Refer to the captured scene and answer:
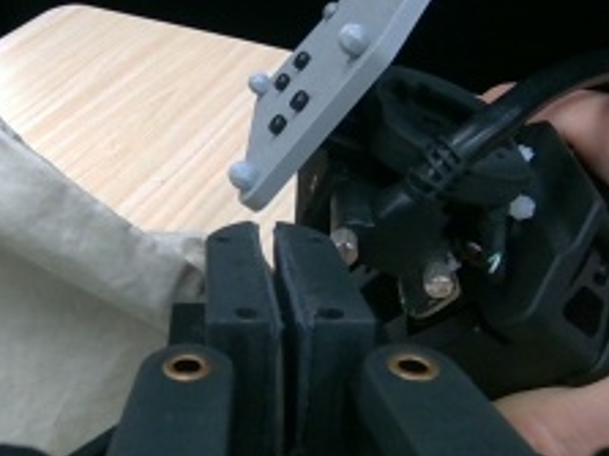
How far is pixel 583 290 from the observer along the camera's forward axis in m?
0.129

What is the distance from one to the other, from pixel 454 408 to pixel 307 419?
0.073 ft

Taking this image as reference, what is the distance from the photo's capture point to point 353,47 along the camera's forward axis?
11.0 cm

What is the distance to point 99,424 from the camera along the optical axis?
12.2 cm

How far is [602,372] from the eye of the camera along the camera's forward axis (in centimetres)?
12.9

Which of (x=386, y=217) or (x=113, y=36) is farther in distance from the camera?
(x=113, y=36)

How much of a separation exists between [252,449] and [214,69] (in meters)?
0.361

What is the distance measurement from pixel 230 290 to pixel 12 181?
3.7 cm

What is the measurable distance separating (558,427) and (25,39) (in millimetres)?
463

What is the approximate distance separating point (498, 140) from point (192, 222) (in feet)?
0.681

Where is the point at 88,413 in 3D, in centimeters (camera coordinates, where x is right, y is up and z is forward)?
(-4.6, -4.0, 12.1)

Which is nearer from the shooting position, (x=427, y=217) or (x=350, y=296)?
(x=350, y=296)

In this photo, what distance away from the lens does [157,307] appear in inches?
4.14

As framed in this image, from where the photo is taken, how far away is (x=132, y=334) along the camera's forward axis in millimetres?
121

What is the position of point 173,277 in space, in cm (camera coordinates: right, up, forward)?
(-2.4, -0.9, 10.6)

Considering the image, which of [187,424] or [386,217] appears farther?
[386,217]

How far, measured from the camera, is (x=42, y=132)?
1.173 ft

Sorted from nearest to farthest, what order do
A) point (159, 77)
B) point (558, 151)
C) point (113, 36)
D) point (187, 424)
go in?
point (187, 424) → point (558, 151) → point (159, 77) → point (113, 36)

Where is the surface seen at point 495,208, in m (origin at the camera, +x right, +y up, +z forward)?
(0.038, 0.004, 0.127)

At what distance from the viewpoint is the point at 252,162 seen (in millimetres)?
125

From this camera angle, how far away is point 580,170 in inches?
5.26

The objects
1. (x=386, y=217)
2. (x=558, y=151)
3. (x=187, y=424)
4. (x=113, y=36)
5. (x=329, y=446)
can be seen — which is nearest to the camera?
(x=187, y=424)

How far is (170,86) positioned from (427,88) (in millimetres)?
293
